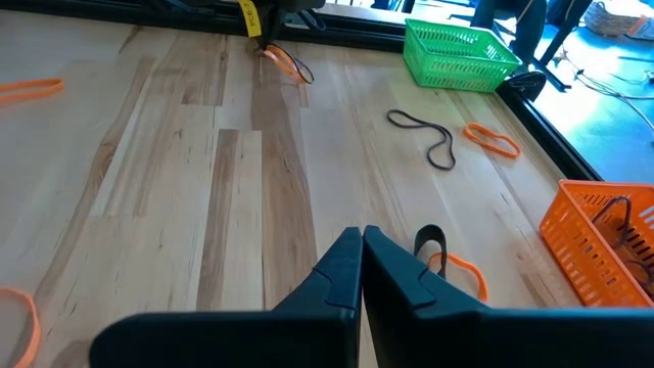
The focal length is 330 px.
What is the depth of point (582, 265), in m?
0.276
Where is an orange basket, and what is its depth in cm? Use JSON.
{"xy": [600, 275], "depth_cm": 26.0}
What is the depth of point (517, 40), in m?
2.505
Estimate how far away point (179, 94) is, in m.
0.374
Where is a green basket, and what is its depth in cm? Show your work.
Pixel: (457, 57)
Edges: (404, 51), (520, 62)
Size in pixels = sqrt((520 - 404)^2 + (62 - 51)^2) = 117 px
True size ≈ 16.6 cm
Depth = focal length * true size / size in pixels = 330 * 16.6 / 117 = 46.8 cm
